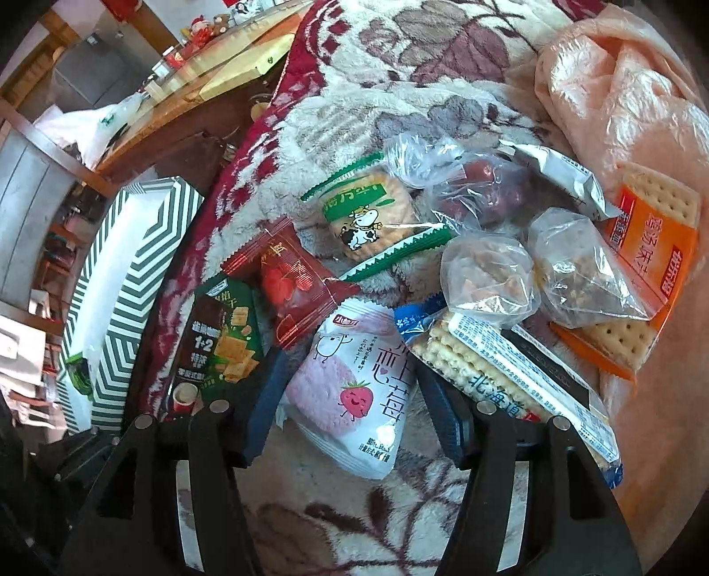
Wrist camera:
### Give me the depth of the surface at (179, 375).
About 12.5cm from the camera.

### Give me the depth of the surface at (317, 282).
About 13.6cm from the camera.

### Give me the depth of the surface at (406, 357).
About 11.0cm from the camera.

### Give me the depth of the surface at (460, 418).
About 7.1cm from the camera.

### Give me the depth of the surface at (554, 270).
About 9.2cm from the camera.

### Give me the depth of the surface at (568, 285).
About 8.8cm from the camera.

